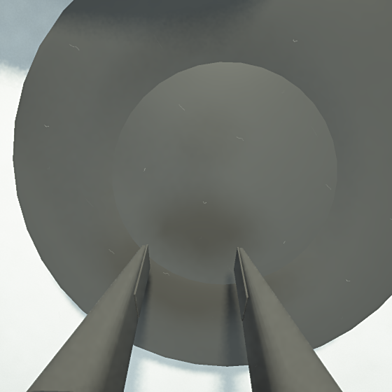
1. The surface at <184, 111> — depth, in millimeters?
124 millimeters.
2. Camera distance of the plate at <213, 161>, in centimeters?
12.8 centimeters from the camera.
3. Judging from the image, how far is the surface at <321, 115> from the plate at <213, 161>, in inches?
Roughly 2.2 inches in a straight line.
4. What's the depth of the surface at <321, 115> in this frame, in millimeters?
Its depth is about 121 millimeters.
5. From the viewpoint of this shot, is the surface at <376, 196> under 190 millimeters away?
Yes.
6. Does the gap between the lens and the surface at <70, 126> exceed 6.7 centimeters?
Yes.
